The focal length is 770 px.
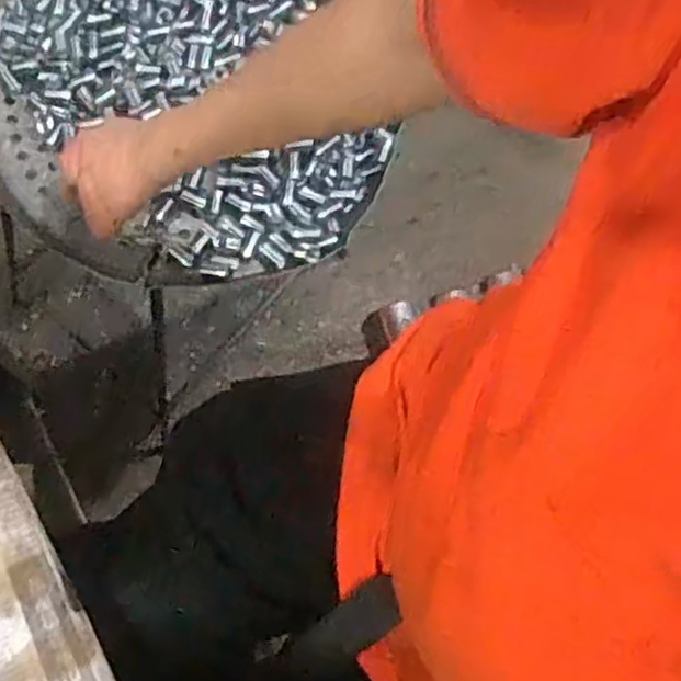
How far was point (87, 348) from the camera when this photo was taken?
1241mm

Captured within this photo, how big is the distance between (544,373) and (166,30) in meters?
0.56

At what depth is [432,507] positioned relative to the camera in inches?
14.86

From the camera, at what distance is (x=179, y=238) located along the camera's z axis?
0.67m

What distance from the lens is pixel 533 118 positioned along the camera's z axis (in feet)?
1.11

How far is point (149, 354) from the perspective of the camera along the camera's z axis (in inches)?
50.11

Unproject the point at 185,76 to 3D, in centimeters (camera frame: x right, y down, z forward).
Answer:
(-14.1, -23.7, 67.7)

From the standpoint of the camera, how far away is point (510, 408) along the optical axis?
0.31 metres

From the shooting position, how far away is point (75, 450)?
3.933ft

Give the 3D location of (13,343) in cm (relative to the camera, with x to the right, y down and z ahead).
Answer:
(-53.8, 0.5, 118.7)

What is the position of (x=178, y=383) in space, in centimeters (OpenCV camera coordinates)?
(-28.1, 7.3, 128.5)

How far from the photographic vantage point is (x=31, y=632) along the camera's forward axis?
0.47 m

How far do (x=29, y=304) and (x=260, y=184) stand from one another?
686 mm

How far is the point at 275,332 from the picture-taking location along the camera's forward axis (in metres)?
1.32

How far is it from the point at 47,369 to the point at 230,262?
2.259ft
